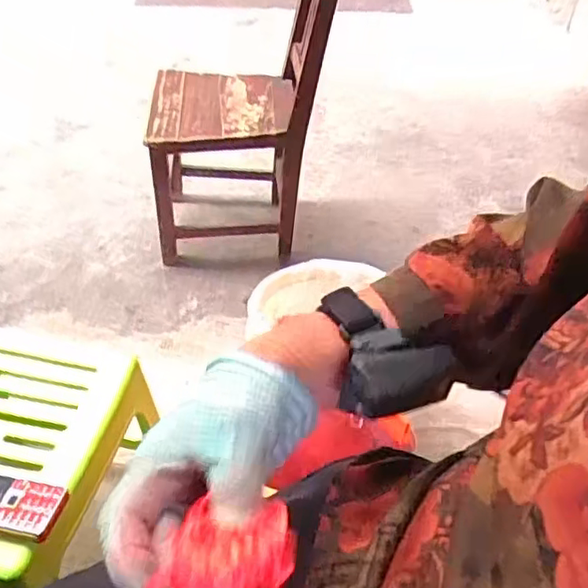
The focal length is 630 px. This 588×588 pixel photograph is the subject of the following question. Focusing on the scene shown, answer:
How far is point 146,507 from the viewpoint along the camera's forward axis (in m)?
0.298

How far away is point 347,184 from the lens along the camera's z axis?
5.022ft

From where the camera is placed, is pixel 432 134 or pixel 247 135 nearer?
pixel 247 135

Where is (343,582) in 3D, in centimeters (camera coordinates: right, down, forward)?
(2.6, 15.3, 33.1)

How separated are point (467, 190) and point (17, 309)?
103.7 centimetres

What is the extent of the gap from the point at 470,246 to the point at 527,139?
134.6cm

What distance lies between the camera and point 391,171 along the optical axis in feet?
5.004

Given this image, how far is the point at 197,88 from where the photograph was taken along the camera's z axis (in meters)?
1.202

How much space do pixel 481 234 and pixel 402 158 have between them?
121.1 cm

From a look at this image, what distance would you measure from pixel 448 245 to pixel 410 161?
1.209 meters

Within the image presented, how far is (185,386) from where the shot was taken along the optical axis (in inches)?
41.82

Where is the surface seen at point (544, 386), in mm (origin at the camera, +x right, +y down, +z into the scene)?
(88, 33, 226)

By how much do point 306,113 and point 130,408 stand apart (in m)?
0.610

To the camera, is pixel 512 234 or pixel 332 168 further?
pixel 332 168

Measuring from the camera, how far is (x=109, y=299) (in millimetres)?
1194

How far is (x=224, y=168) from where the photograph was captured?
1.398 metres

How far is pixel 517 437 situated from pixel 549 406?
15 mm

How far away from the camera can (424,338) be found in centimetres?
39.4

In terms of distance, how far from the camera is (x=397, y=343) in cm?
36.9

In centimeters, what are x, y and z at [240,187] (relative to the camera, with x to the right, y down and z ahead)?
(-12.3, -24.4, 144.5)

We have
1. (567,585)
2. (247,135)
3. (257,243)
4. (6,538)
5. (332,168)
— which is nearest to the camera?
(567,585)

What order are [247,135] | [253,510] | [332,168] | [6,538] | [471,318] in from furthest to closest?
[332,168] > [247,135] > [6,538] > [471,318] > [253,510]
